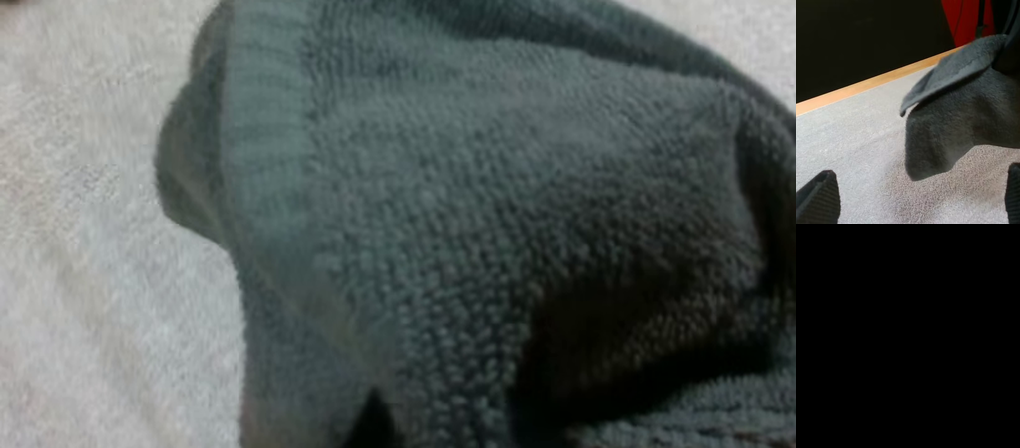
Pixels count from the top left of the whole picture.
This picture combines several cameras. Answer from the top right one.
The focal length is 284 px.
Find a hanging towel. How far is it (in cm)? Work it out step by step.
Position in the image: (974, 117)
Edge pixels: (958, 51), (985, 144)
Size in pixels = √((985 − 958)² + (144 − 51)²) = 97 px
Actual size ≈ 10.3 cm
Depth = focal length × actual size / size in pixels = 284 × 10.3 / 97 = 30.2 cm
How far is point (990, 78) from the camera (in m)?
0.275
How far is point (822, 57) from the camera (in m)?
1.193
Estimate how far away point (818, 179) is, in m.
0.090
